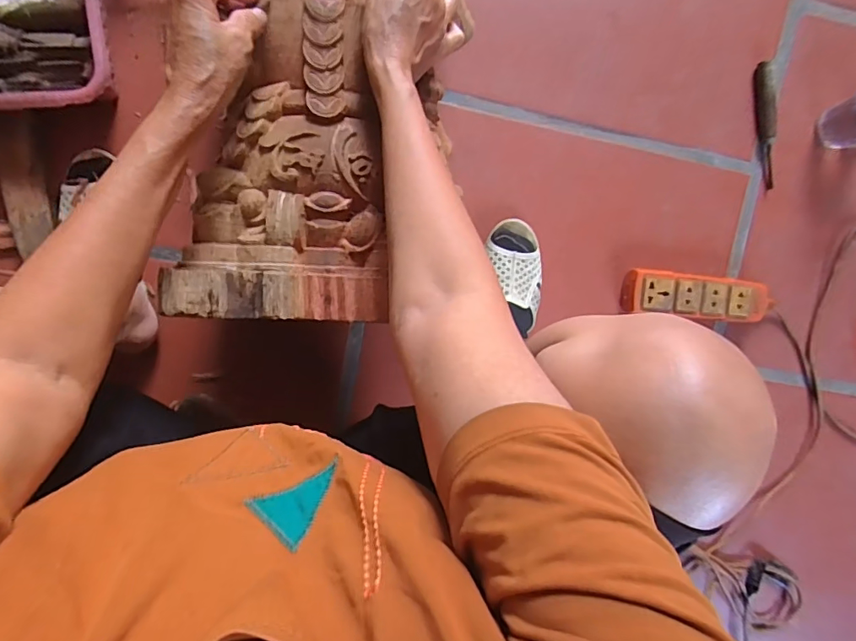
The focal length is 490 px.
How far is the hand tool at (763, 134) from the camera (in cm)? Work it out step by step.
Opposite edges: (762, 60), (769, 190)
True span across the view ≈ 18.2 cm
Span in the image = √((769 - 762)² + (190 - 60)²) = 130 px
Depth = focal length · true span / span in the image = 490 · 18.2 / 130 = 68.6 cm
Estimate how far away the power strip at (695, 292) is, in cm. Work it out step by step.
Opposite edges: (621, 289), (770, 304)
True span across the view ≈ 21.2 cm
Span in the image = √((770 - 621)² + (304 - 289)²) = 150 px
Depth = focal length · true span / span in the image = 490 · 21.2 / 150 = 69.3 cm
